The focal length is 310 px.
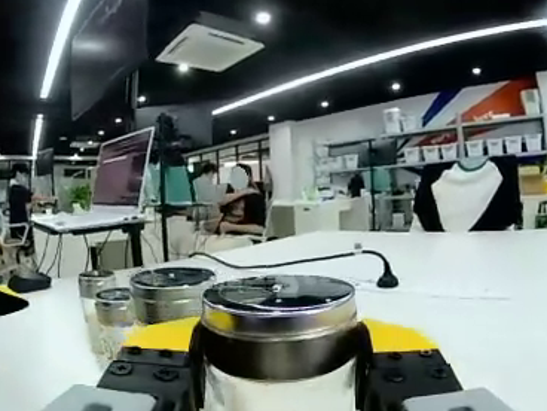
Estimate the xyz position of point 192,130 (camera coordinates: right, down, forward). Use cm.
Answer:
(-58.1, -53.0, 214.5)

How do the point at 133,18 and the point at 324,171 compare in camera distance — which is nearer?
the point at 133,18

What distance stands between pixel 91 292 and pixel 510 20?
4.69 m

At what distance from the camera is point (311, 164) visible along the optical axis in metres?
6.16

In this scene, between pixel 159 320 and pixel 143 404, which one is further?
pixel 159 320

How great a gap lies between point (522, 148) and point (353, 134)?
3.16 meters

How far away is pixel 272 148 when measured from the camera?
6062 mm

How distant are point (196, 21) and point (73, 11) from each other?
123.5 cm

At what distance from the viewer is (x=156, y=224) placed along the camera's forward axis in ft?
7.11

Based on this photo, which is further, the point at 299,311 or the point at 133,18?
the point at 133,18

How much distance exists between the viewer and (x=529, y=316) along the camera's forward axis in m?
0.27

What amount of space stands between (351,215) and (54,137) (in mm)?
5654

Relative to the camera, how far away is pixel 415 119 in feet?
16.39

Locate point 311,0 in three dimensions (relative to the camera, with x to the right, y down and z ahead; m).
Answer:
(0.407, -2.222, 2.886)

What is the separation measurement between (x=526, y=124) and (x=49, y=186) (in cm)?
715.6

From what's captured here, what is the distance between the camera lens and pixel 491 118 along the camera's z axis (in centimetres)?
389.2

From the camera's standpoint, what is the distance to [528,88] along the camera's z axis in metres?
3.48

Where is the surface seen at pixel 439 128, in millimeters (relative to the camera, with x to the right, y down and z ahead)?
(2749, -1231, 4577)

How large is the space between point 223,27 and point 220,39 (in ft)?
0.49

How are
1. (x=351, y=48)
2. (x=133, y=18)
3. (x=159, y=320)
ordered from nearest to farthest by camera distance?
(x=159, y=320), (x=133, y=18), (x=351, y=48)

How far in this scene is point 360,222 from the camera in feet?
13.91

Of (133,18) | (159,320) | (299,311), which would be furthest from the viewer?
(133,18)

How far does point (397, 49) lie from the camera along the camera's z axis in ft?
10.95
